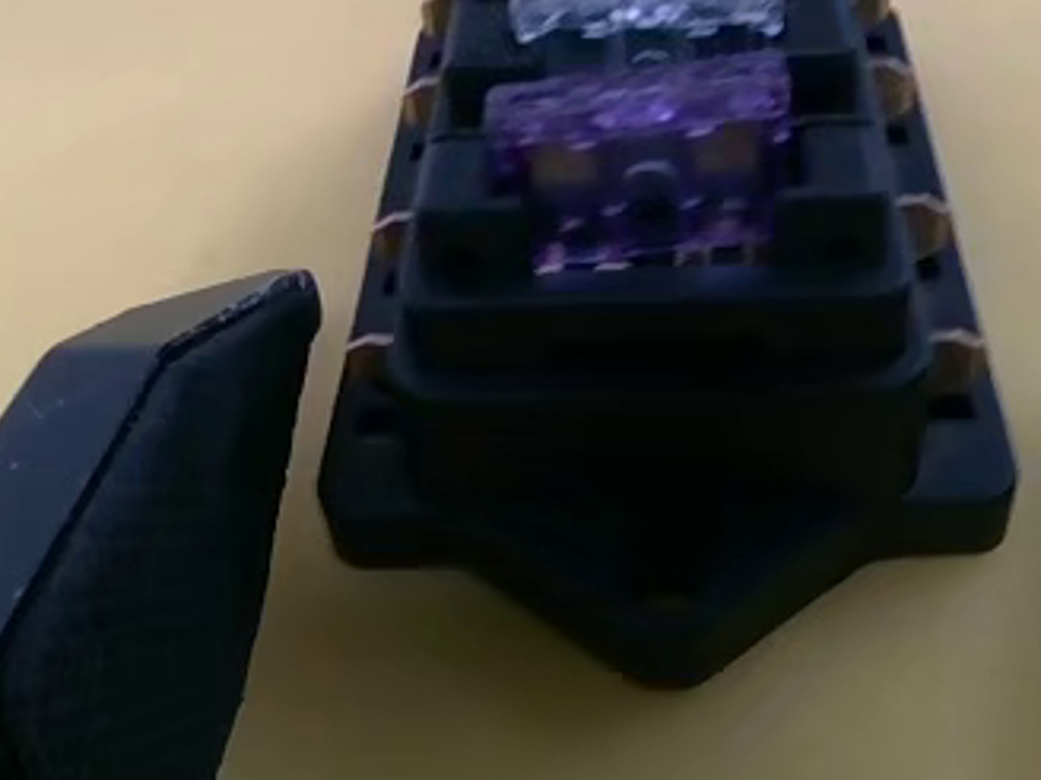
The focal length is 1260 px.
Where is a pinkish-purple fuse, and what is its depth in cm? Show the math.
Location: (645, 160)
Edge pixels: (503, 181), (786, 146)
Size in pixels = sqrt((786 - 503)^2 + (181 - 146)^2) = 285 px
Physical size ≈ 2.0 cm
Distance = focal length * physical size / size in pixels = 1260 * 2.0 / 285 = 8.8 cm
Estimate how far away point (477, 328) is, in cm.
8.2
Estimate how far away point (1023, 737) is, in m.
0.086
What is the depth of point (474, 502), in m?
0.086
